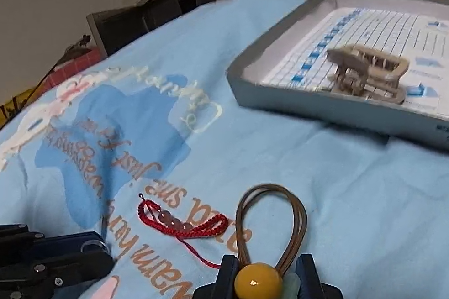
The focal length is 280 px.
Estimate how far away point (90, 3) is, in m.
1.61
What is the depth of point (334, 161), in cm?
16.7
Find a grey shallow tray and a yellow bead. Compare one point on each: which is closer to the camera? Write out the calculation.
Grey shallow tray: at (341, 111), depth ≈ 17.4 cm
Yellow bead: at (260, 284), depth ≈ 9.4 cm
Depths: 9.4 < 17.4
Answer: yellow bead
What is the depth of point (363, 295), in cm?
9.8
